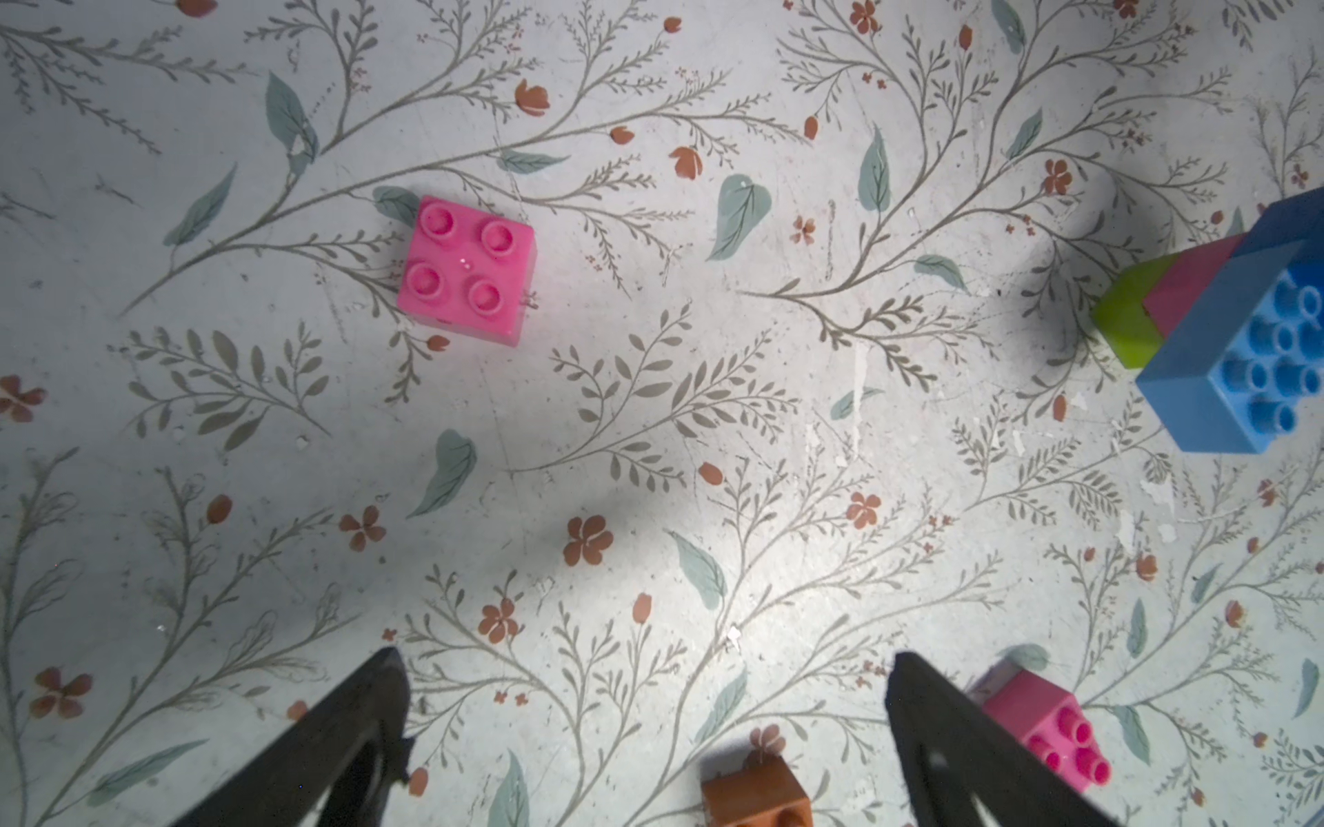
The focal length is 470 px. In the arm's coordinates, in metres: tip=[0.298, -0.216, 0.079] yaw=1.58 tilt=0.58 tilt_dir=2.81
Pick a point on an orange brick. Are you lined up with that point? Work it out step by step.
Orange brick: pixel (755, 792)
Spot straight below the gripper: (621, 587)
Offset right in the picture ≈ 0.043 m
Offset up in the picture ≈ -0.063 m
Picture right, in the arm's axes = (cos(yaw), sin(yaw)) = (cos(1.58), sin(1.58)) = (-0.009, 1.000)
Picture up, in the arm's axes = (-sin(yaw), cos(yaw)) = (-1.000, -0.009)
Move = offset right · picture right + offset up · picture up = 0.043 · (-0.009, 1.000) + (-0.063) · (-1.000, -0.009) = (0.063, 0.044) m
New position = tip + move = (0.298, -0.216) + (0.063, 0.044) = (0.361, -0.172) m
Length of the move = √(0.063² + 0.044²) = 0.077 m
Lined up (within 0.02 m)? 0.077 ≥ 0.02, so no
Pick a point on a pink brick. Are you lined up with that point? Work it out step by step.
Pink brick: pixel (1045, 730)
Spot straight below the gripper: (621, 587)
Offset right in the picture ≈ 0.153 m
Offset up in the picture ≈ -0.052 m
Picture right, in the arm's axes = (cos(yaw), sin(yaw)) = (cos(1.58), sin(1.58)) = (-0.009, 1.000)
Picture up, in the arm's axes = (-sin(yaw), cos(yaw)) = (-1.000, -0.009)
Move = offset right · picture right + offset up · picture up = 0.153 · (-0.009, 1.000) + (-0.052) · (-1.000, -0.009) = (0.051, 0.153) m
New position = tip + move = (0.298, -0.216) + (0.051, 0.153) = (0.349, -0.063) m
Length of the move = √(0.051² + 0.153²) = 0.161 m
Lined up (within 0.02 m)? 0.161 ≥ 0.02, so no
